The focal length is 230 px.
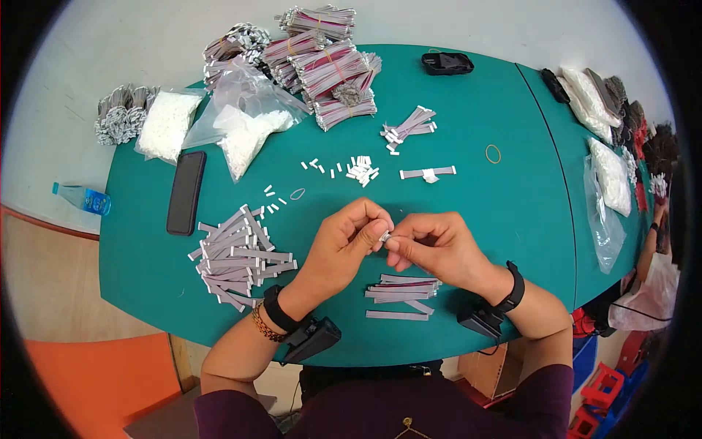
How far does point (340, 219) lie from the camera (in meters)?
0.223

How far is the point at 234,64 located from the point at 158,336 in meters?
1.284

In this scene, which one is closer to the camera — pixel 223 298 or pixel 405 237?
pixel 405 237

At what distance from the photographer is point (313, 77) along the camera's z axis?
26.8 centimetres

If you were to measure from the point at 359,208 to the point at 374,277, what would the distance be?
0.113 m

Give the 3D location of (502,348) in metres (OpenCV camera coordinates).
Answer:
(0.583, 0.492, 0.554)

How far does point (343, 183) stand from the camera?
324 millimetres

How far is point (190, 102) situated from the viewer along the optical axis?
34.4 centimetres

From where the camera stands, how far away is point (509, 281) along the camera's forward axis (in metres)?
0.194

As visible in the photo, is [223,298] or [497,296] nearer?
[497,296]

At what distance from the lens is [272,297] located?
229 mm

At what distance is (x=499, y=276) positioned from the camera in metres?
0.193

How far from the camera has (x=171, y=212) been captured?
13.31 inches

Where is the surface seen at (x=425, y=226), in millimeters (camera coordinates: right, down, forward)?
(82, 13, 213)

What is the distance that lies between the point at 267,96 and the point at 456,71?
1.173 ft

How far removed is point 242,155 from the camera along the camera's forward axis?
31.6 cm

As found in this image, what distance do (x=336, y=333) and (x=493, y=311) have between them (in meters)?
0.189

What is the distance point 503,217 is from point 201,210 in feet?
1.658

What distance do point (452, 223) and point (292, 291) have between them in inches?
6.94

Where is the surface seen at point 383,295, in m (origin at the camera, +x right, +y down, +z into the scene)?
(0.054, 0.109, 0.283)
